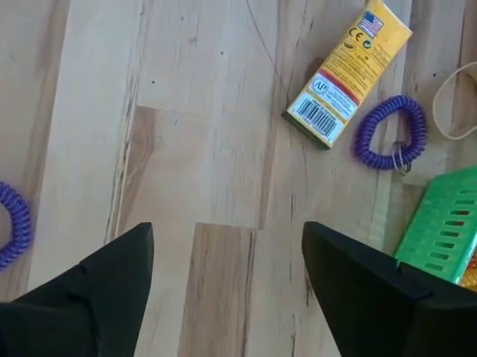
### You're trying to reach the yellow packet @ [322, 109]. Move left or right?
Right

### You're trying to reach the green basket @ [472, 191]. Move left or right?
Right

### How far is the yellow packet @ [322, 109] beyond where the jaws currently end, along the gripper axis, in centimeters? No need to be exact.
10 cm

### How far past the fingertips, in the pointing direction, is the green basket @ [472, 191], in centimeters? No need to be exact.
7 cm

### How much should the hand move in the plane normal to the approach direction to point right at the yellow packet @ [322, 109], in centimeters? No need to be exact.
Right 6 cm, then up 3 cm

